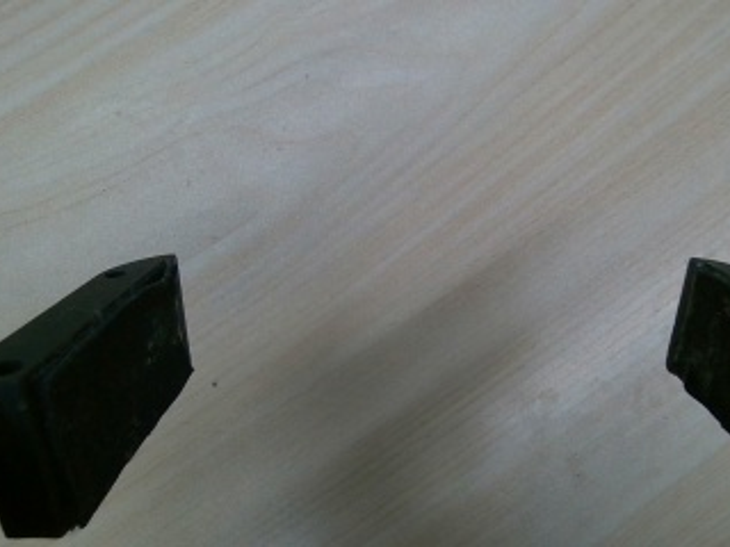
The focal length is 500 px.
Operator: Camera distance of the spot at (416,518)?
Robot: 12.9 centimetres
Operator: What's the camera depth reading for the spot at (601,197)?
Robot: 13.4 centimetres
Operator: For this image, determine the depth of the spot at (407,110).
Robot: 13.7 centimetres
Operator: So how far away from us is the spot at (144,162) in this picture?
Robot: 13.7 centimetres
